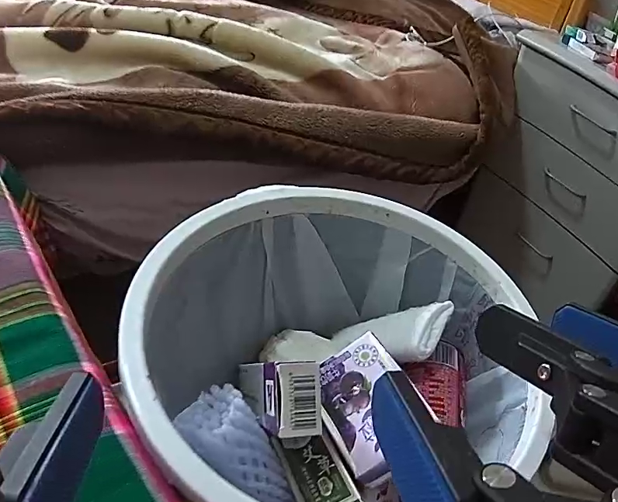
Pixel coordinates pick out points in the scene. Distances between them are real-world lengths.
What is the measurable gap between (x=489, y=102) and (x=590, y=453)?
742 mm

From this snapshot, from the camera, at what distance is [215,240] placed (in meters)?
0.29

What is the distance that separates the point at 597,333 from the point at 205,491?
0.564 feet

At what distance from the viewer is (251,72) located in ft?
2.03

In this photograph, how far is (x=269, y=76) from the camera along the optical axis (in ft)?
2.18

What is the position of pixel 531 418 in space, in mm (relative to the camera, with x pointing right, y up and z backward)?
(121, -87, -226)

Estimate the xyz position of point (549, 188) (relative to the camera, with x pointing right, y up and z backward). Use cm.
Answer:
(47.2, 11.9, -84.6)

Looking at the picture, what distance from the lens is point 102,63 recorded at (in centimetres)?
58.0

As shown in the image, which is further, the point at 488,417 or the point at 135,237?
the point at 135,237

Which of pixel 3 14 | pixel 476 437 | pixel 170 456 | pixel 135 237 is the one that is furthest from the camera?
pixel 3 14

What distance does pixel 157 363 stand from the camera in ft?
0.74

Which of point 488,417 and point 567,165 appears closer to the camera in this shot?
point 488,417

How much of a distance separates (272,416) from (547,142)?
817 millimetres

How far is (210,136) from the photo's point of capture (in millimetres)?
510

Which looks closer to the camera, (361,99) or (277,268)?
(277,268)

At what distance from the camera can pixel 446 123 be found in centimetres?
70.2

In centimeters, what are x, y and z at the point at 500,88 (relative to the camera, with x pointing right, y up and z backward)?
(35.9, 29.3, -79.6)

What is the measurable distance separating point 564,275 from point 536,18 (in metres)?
0.67

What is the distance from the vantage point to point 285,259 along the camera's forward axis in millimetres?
337

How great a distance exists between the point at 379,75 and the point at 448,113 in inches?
5.15

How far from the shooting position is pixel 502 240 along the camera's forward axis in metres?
0.97

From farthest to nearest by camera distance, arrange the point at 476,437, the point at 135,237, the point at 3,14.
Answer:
the point at 3,14 → the point at 135,237 → the point at 476,437

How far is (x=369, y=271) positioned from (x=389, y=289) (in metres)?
0.02
